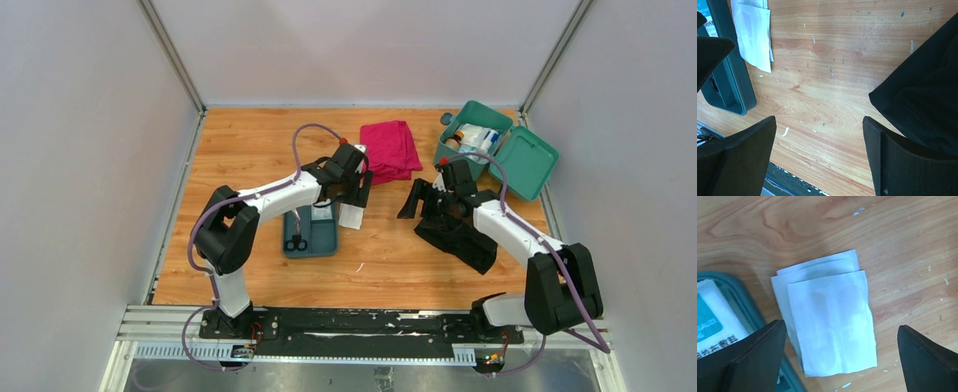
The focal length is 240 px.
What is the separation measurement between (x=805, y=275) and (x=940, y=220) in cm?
11.7

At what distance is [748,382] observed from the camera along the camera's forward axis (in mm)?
93

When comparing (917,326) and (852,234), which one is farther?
(917,326)

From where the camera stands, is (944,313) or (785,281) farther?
(944,313)

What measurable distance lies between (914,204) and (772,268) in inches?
4.80

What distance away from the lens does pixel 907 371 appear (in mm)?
120

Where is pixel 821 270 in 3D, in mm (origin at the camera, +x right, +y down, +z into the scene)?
(-5, -18, 192)

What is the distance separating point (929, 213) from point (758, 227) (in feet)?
0.437

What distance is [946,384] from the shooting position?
0.247ft

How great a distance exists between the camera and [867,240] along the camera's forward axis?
0.191 meters

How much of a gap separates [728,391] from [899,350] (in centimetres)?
9.5

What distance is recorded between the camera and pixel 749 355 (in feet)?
0.308

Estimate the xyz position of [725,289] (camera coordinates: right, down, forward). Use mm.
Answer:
(-73, -3, 180)

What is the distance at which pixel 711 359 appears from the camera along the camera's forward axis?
0.087 metres

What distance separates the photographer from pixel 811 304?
19.4cm

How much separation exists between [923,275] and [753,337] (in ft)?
0.494

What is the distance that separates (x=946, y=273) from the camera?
0.666 feet

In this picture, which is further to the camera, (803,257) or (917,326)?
(917,326)

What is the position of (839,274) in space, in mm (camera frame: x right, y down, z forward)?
(10, -15, 191)

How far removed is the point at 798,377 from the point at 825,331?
5.0cm

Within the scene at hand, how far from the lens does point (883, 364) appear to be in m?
0.221
